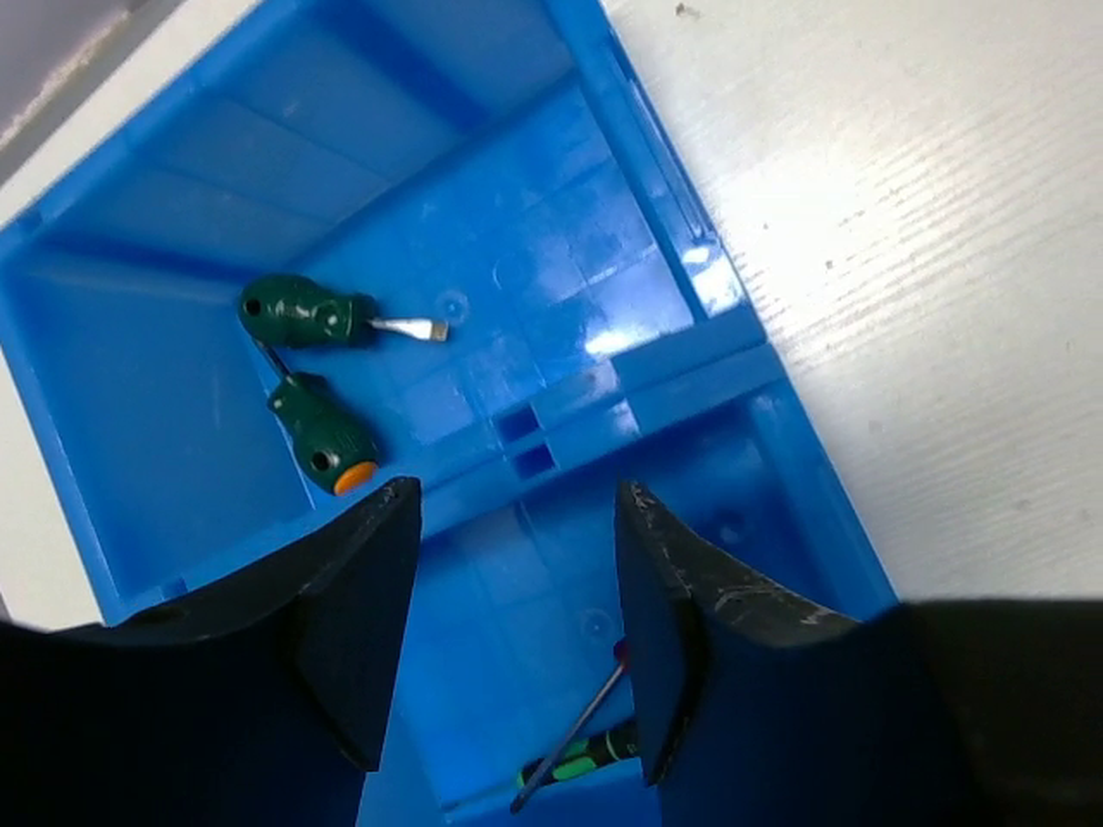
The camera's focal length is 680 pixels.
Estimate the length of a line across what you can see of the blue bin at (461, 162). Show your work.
Real size ≈ 28.5 cm
Opposite edges: (217, 46), (564, 726)
Size in pixels = √((564 - 217)² + (726 - 46)²) = 763 px
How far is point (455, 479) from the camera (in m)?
0.185
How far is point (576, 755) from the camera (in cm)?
29.1
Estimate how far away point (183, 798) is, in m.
0.060
